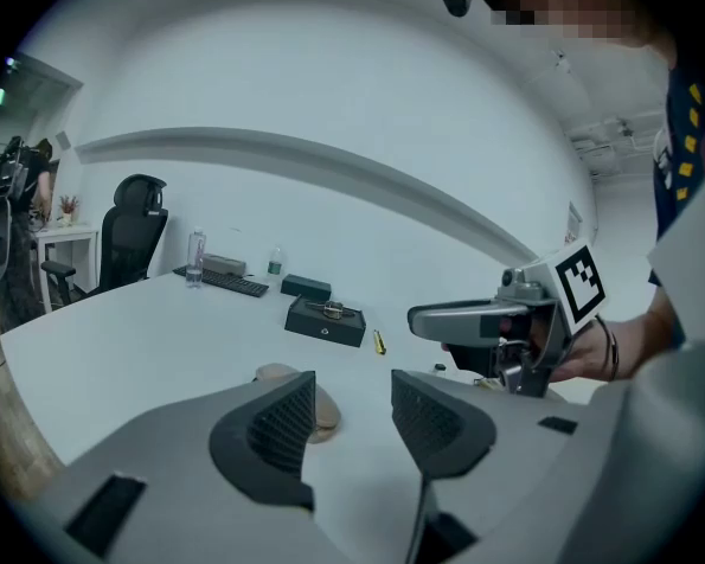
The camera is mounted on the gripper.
Q1. how far between the case @ <322, 414> and the surface at <211, 290>
Answer in a sentence.
A1. From the case @ <322, 414> to the surface at <211, 290> it is 656 mm.

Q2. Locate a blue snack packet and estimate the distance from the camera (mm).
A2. There isn't a blue snack packet in this view.

